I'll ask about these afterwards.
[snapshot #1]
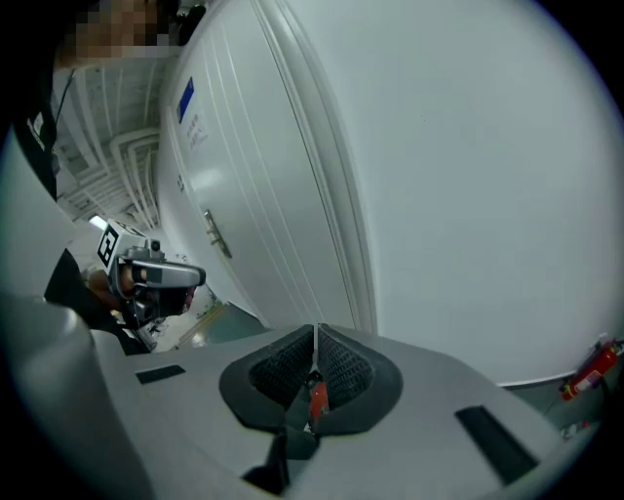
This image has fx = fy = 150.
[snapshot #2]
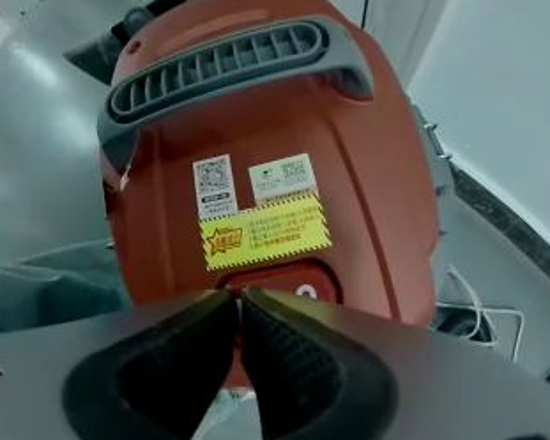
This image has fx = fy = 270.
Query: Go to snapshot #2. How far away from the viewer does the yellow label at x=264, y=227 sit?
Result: 130 mm
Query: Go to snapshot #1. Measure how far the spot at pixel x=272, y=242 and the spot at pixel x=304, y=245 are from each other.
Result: 170 mm
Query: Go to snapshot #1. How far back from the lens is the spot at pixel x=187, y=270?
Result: 157 mm
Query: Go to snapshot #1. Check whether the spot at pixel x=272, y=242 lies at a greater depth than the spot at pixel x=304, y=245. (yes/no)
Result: Yes
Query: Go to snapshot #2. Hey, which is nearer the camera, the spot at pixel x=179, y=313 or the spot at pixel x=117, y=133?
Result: The spot at pixel x=179, y=313
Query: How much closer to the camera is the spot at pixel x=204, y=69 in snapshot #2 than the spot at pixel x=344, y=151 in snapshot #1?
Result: 181 mm
